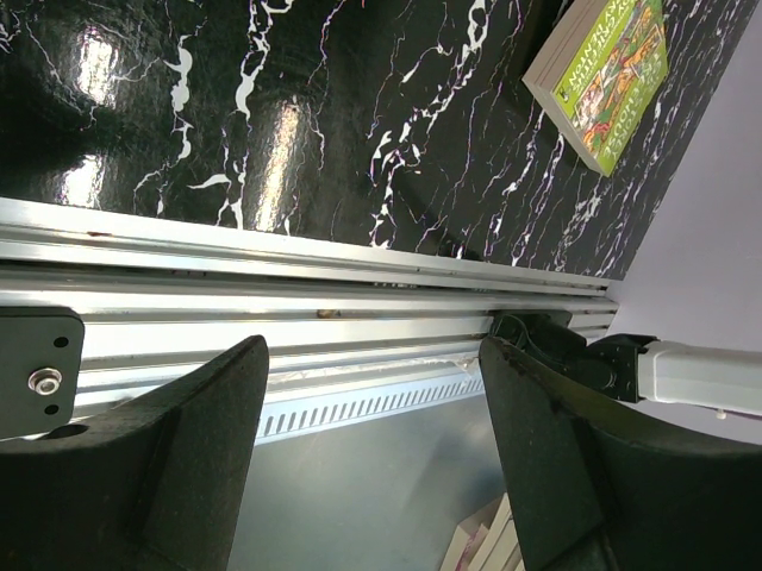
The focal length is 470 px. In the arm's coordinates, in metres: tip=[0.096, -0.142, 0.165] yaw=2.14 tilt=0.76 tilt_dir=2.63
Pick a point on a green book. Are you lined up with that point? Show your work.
Green book: pixel (597, 74)
Going straight down, the gripper lands at: (190, 208)
Error right in the picture ~ 0.353 m
Error up in the picture ~ 0.052 m
Picture right, in the arm's axes = (cos(yaw), sin(yaw)) = (cos(2.14), sin(2.14)) = (-0.539, 0.842)
Picture up, in the arm's axes = (-sin(yaw), cos(yaw)) = (-0.842, -0.539)
Move = error right * picture right + error up * picture up = 0.353 * (-0.539, 0.842) + 0.052 * (-0.842, -0.539) = (-0.234, 0.269) m
Target = tip + move = (0.096, -0.142) + (-0.234, 0.269) = (-0.138, 0.127) m
Distance to move = sqrt((-0.234)**2 + 0.269**2) = 0.357 m
Lined up (within 0.02 m)? 0.357 >= 0.02, so no
